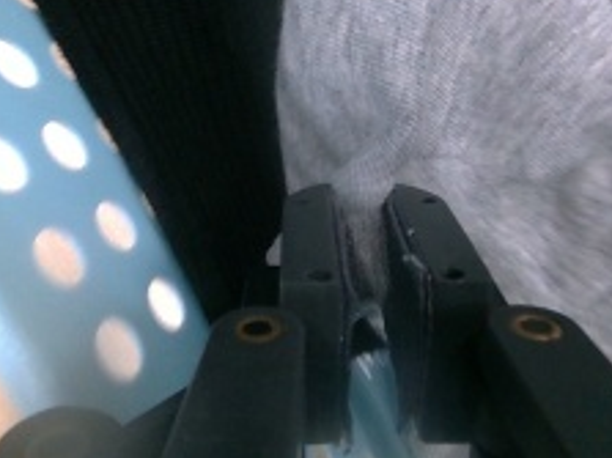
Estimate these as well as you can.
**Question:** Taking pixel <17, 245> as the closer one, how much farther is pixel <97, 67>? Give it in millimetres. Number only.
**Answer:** 29

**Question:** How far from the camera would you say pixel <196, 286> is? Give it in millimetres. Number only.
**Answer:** 97

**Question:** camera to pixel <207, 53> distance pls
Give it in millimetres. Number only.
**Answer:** 106

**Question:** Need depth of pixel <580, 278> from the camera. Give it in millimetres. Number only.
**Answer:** 96

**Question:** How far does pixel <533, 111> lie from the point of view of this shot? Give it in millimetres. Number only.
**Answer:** 93

